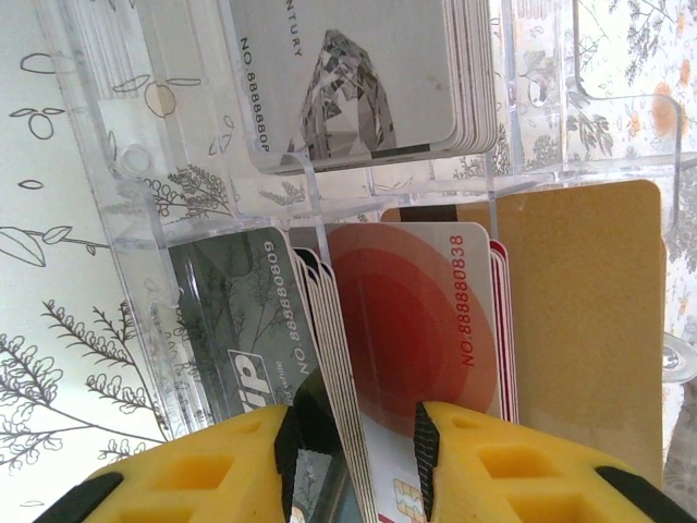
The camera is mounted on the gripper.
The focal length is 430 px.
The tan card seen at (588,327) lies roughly 5 centimeters from the fingertips.
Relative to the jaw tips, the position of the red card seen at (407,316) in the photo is higher.
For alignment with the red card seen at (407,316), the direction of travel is right.
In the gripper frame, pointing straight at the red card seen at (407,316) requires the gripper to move up.
